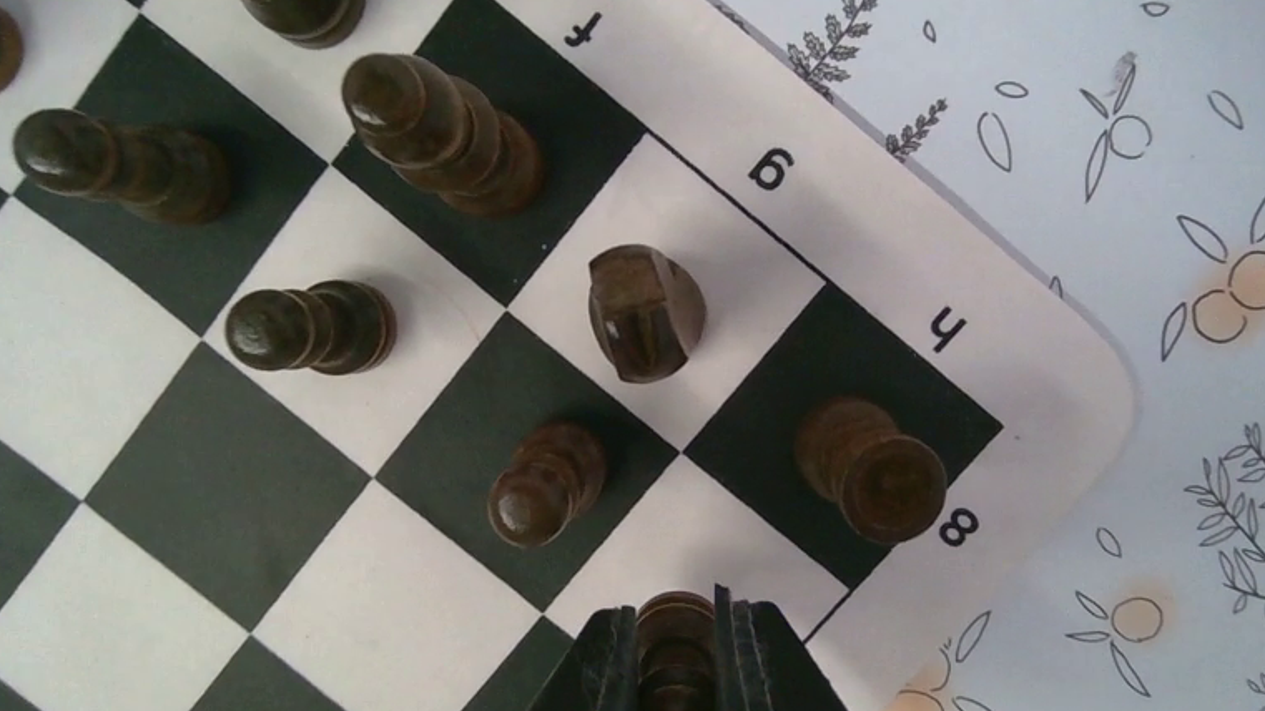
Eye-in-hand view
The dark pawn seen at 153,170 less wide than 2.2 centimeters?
yes
